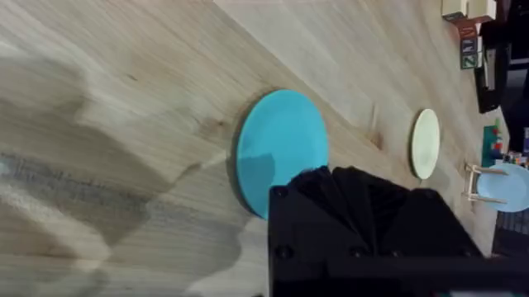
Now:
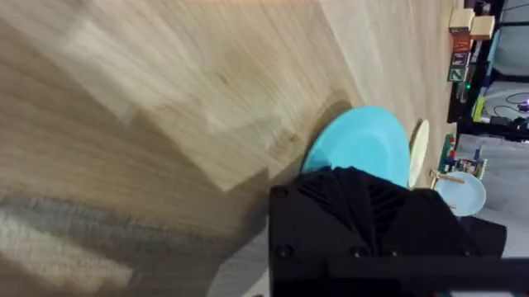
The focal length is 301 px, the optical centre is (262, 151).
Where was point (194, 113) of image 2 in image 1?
[109, 102]
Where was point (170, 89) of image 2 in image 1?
[84, 86]
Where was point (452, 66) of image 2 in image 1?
[463, 53]
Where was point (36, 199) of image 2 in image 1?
out of view
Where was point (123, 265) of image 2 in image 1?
[62, 207]
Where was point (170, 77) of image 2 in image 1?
[83, 78]
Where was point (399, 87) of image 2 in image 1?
[371, 78]
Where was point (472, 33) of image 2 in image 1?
[470, 17]
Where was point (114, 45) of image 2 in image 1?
[34, 60]
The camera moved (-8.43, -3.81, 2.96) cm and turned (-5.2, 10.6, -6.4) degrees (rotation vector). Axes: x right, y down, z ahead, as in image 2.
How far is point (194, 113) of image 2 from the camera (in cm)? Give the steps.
In image 1: (109, 102)
Lens distortion: small
Corrected for the turn = (109, 102) rotated by (5.2, -10.6, 6.4) degrees = (35, 43)
Parallax in x = 35 - 194 = -159 px
Pixels from centre = 35 - 262 = -227 px
Depth = (focal length · move right - pixels from centre · move ahead) / parallax = (301 · (-8.43) - (-227) · 2.96) / (-159) = (-2537.43 - (-671.92)) / (-159) = -1865.51 / (-159) = 11.7 cm
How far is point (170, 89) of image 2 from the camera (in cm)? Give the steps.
In image 1: (84, 86)
Lens distortion: small
Corrected for the turn = (84, 86) rotated by (5.2, -10.6, 6.4) degrees = (4, 18)
Parallax in x = 4 - 170 = -166 px
Pixels from centre = 4 - 262 = -258 px
Depth = (focal length · move right - pixels from centre · move ahead) / parallax = (301 · (-8.43) - (-258) · 2.96) / (-166) = (-2537.43 - (-763.68)) / (-166) = -1773.75 / (-166) = 10.7 cm
